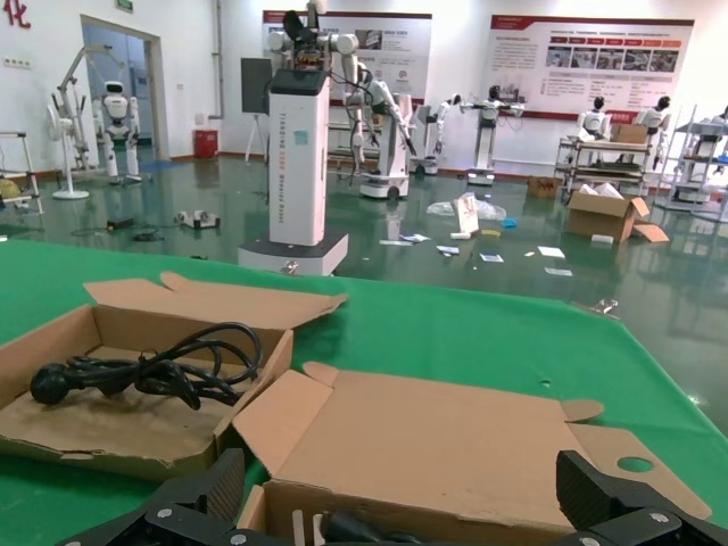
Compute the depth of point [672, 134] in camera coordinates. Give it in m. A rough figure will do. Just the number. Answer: 5.6
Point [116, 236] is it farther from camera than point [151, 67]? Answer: no
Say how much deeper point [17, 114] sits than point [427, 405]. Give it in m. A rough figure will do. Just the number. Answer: 4.3
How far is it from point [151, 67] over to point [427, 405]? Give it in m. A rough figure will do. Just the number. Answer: 7.3
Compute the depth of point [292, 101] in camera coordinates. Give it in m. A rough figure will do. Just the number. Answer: 2.4
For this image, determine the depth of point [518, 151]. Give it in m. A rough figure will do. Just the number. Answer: 6.5
